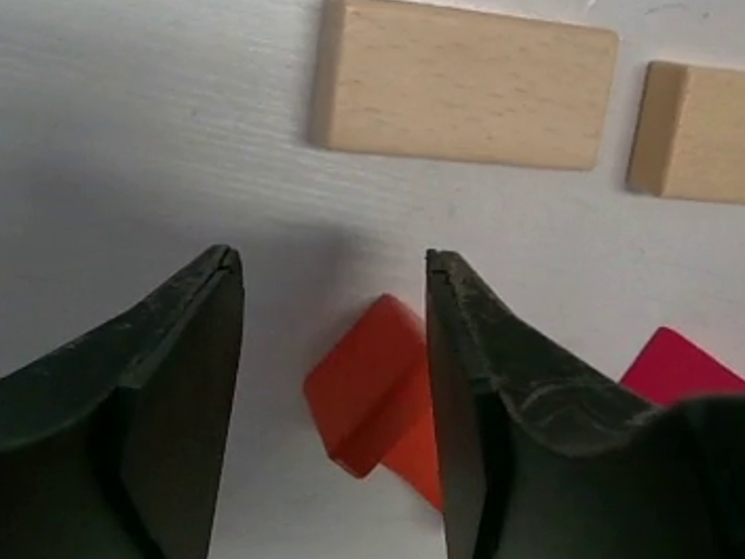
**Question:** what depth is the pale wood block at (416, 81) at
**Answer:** 16.2 centimetres

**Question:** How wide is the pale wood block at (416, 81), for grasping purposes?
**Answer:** 2.9 centimetres

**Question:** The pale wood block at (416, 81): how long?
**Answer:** 6.0 centimetres

